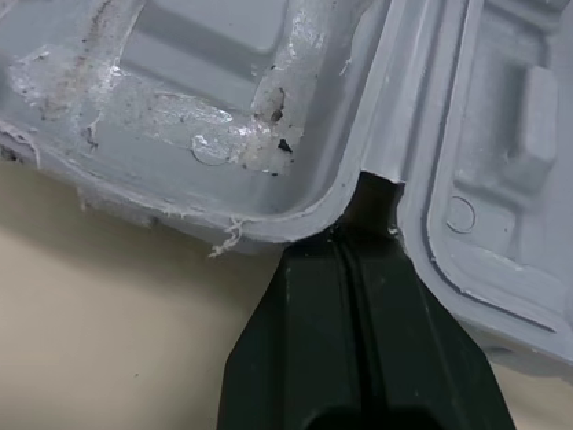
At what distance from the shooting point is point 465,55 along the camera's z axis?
0.104 meters

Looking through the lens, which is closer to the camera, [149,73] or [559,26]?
[149,73]

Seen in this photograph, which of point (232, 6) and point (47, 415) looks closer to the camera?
point (47, 415)

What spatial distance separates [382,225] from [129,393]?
5.0cm

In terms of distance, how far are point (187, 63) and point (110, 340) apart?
0.174 ft

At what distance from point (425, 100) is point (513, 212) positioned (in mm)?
33

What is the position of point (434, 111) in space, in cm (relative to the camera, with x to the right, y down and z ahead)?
(2.6, -1.9, 9.6)

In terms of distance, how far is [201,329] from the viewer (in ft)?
0.313

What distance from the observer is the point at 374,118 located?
0.307 feet

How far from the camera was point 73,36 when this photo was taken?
10.6 centimetres

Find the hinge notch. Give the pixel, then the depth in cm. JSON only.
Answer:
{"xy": [371, 190], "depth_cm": 9.1}

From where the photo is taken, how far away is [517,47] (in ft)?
0.412

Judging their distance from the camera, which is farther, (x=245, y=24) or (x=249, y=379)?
(x=245, y=24)

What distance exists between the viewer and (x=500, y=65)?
4.81 inches

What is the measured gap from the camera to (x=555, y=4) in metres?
0.133

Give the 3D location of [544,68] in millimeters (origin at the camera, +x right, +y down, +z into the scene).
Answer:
(62, -35, 128)

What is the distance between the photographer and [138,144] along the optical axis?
99mm

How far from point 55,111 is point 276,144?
0.041 meters
